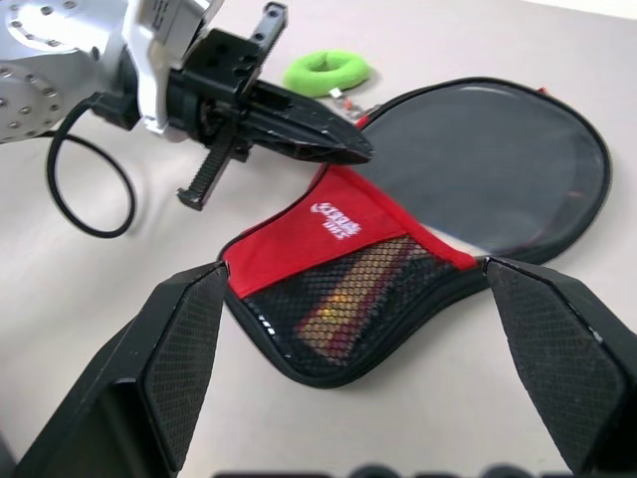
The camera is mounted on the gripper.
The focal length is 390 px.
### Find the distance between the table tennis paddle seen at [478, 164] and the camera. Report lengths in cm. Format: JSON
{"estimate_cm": 28.2}

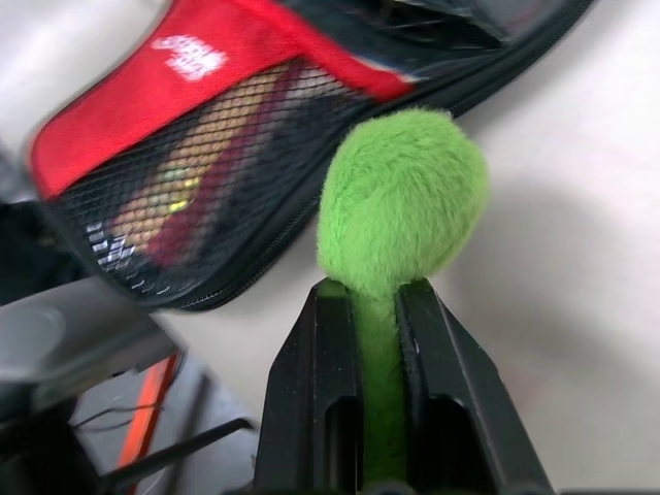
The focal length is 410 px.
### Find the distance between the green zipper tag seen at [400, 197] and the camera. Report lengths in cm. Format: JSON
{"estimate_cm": 8.0}

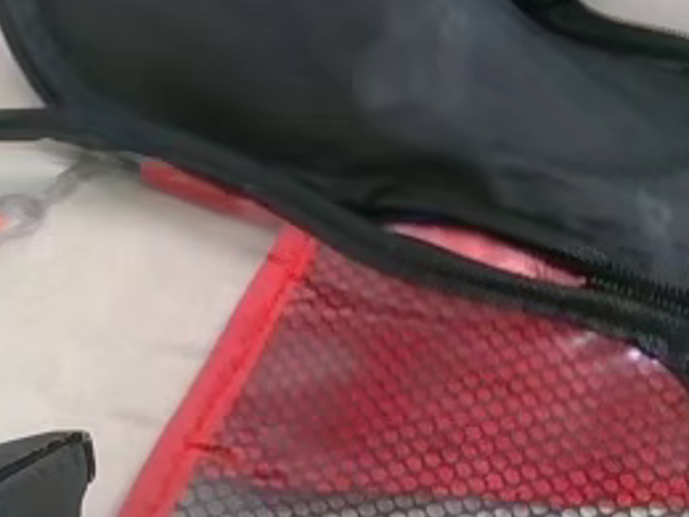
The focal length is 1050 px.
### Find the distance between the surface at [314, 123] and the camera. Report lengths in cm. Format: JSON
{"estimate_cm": 29.8}

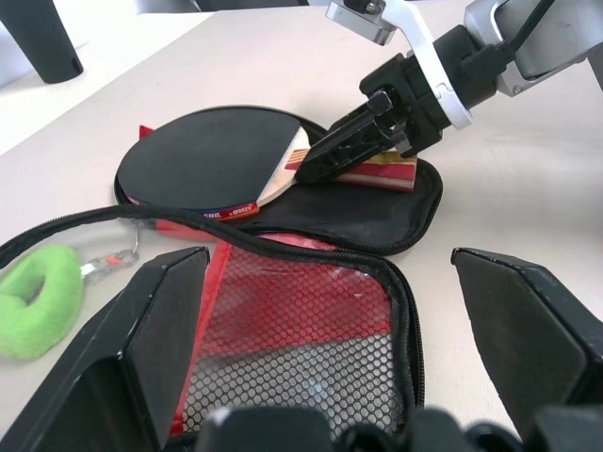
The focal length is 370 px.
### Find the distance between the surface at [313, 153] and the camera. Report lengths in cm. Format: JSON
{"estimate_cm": 27.0}

